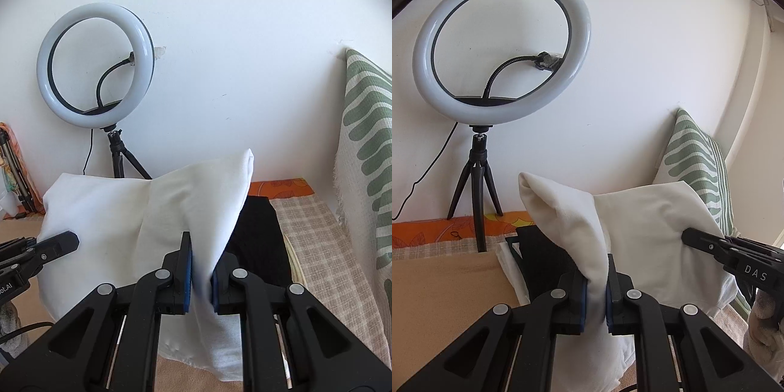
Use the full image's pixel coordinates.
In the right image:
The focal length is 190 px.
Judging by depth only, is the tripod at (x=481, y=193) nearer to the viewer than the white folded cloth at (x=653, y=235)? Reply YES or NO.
NO.

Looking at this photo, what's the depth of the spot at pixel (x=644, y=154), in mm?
585 mm.

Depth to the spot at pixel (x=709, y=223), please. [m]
0.168 m.

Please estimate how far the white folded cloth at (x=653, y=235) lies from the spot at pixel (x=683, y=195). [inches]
2.5 in.

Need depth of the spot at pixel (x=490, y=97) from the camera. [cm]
21.7 cm.

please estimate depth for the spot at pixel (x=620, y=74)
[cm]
36.8 cm.

